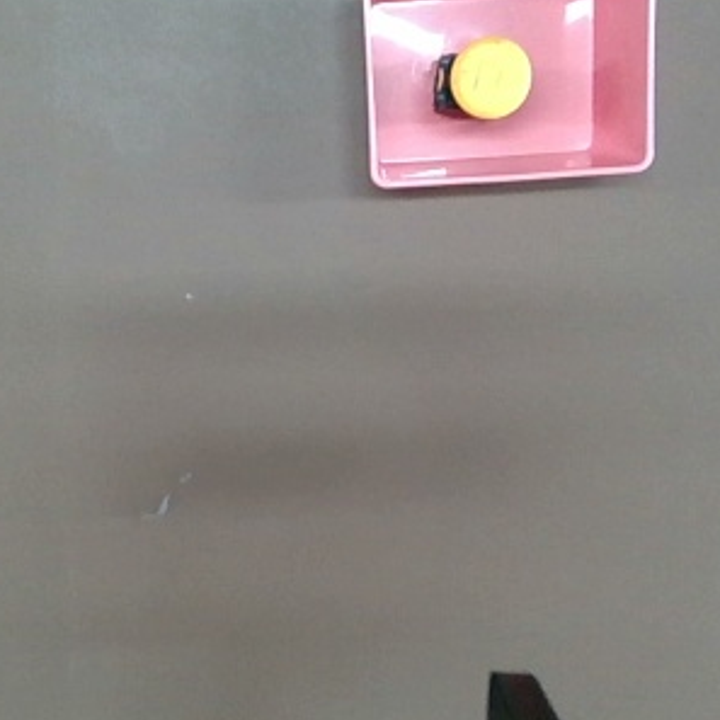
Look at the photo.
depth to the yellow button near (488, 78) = 0.454 metres
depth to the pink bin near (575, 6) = 0.522 metres
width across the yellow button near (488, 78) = 0.039 metres
